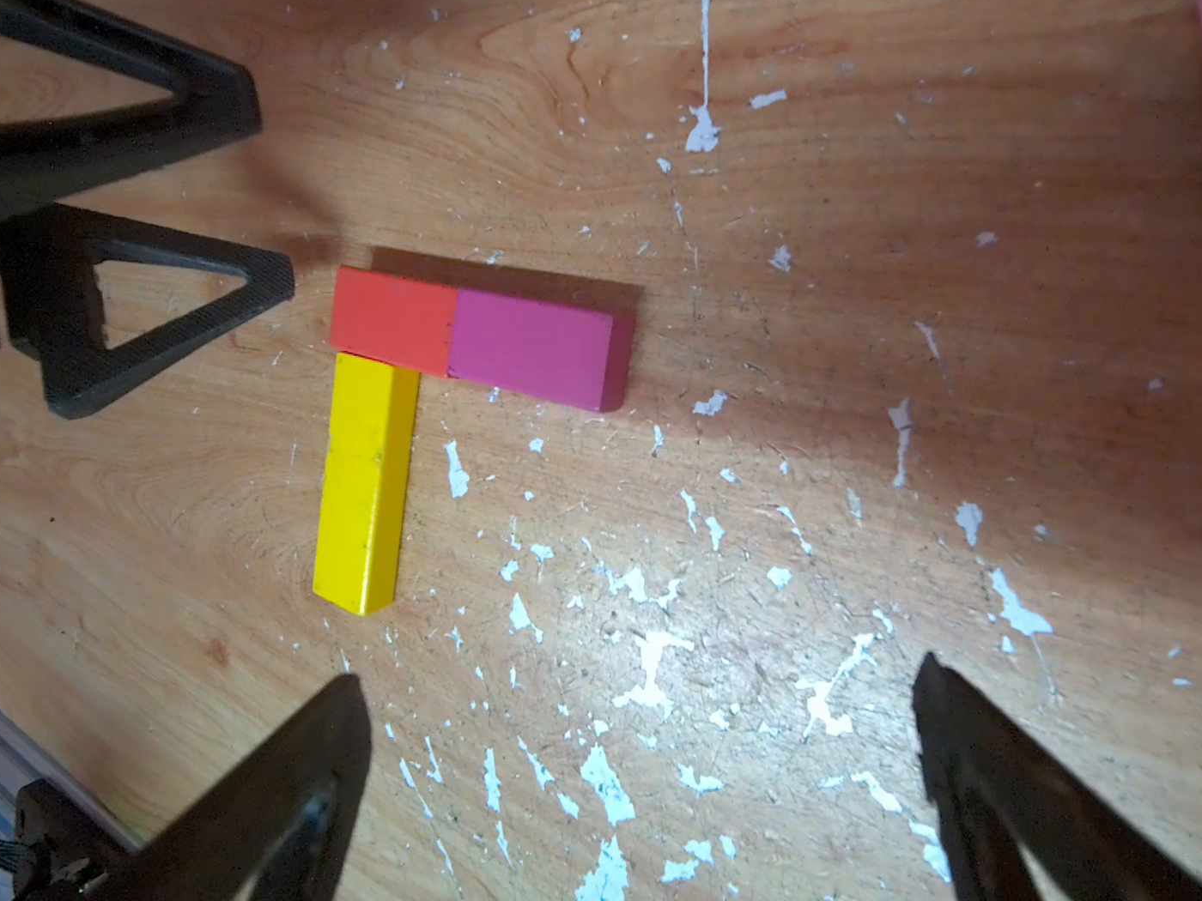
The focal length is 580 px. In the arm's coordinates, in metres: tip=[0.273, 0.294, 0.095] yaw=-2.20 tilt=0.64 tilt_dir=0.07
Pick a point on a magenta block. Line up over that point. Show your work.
Magenta block: pixel (554, 352)
Spot straight below the gripper: (768, 565)
Gap right in the image ≈ -0.064 m
Gap up in the image ≈ 0.059 m
Image right, in the arm's axes = (cos(yaw), sin(yaw)) = (cos(-2.20), sin(-2.20)) = (-0.589, -0.808)
Image up, in the arm's axes = (-sin(yaw), cos(yaw)) = (0.808, -0.589)
Move = gap right × image right + gap up × image up = -0.064 × (-0.589, -0.808) + 0.059 × (0.808, -0.589) = (0.085, 0.017) m
New position = tip + move = (0.273, 0.294) + (0.085, 0.017) = (0.358, 0.311) m
Distance to move = √(0.085² + 0.017²) = 0.087 m
Already lined up (within 0.02 m)? 0.087 ≥ 0.02, so no
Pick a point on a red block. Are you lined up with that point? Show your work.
Red block: pixel (394, 316)
Spot straight below the gripper: (768, 565)
Gap right in the image ≈ -0.133 m
Gap up in the image ≈ 0.072 m
Image right, in the arm's axes = (cos(yaw), sin(yaw)) = (cos(-2.20), sin(-2.20)) = (-0.589, -0.808)
Image up, in the arm's axes = (-sin(yaw), cos(yaw)) = (0.808, -0.589)
Move = gap right × image right + gap up × image up = -0.133 × (-0.589, -0.808) + 0.072 × (0.808, -0.589) = (0.137, 0.065) m
New position = tip + move = (0.273, 0.294) + (0.137, 0.065) = (0.410, 0.359) m
Distance to move = √(0.137² + 0.065²) = 0.152 m
Lined up (within 0.02 m)? 0.152 ≥ 0.02, so no
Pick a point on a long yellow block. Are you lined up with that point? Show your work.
Long yellow block: pixel (377, 391)
Spot straight below the gripper: (768, 565)
Gap right in the image ≈ -0.143 m
Gap up in the image ≈ 0.045 m
Image right, in the arm's axes = (cos(yaw), sin(yaw)) = (cos(-2.20), sin(-2.20)) = (-0.589, -0.808)
Image up, in the arm's axes = (-sin(yaw), cos(yaw)) = (0.808, -0.589)
Move = gap right × image right + gap up × image up = -0.143 × (-0.589, -0.808) + 0.045 × (0.808, -0.589) = (0.121, 0.089) m
New position = tip + move = (0.273, 0.294) + (0.121, 0.089) = (0.394, 0.383) m
Distance to move = √(0.121² + 0.089²) = 0.150 m
Lined up (within 0.02 m)? 0.150 ≥ 0.02, so no
